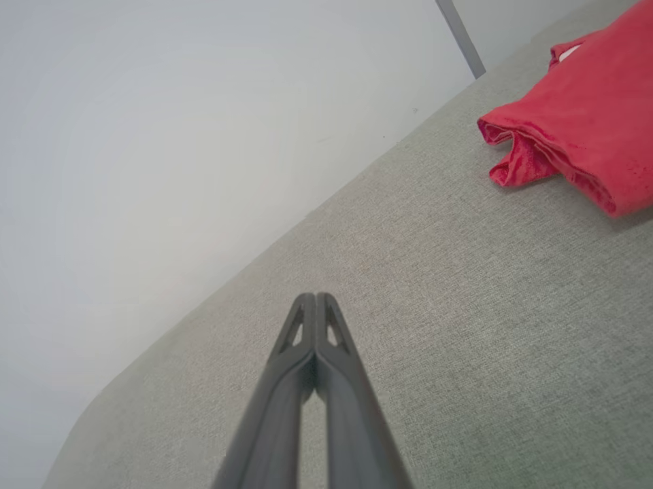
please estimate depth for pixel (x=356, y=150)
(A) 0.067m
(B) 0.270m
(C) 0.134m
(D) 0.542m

(D)

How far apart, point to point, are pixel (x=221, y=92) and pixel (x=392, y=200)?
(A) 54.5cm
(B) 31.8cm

(B)

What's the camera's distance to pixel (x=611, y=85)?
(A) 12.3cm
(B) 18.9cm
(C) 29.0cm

(B)

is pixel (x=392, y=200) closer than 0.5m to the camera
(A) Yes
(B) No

(A)

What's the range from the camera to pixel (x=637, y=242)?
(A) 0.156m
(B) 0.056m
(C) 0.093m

(A)

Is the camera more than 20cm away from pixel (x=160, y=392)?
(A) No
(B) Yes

(B)

